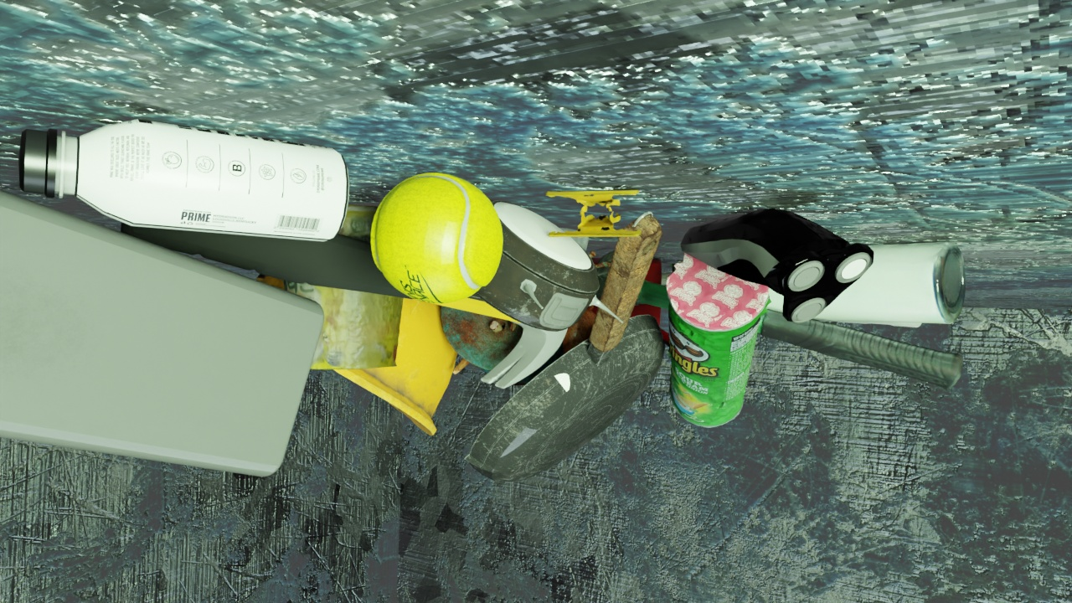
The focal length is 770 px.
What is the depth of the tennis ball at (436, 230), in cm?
38.8
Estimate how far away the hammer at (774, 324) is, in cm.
67.9
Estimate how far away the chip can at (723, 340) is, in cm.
63.9
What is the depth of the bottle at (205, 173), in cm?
30.6
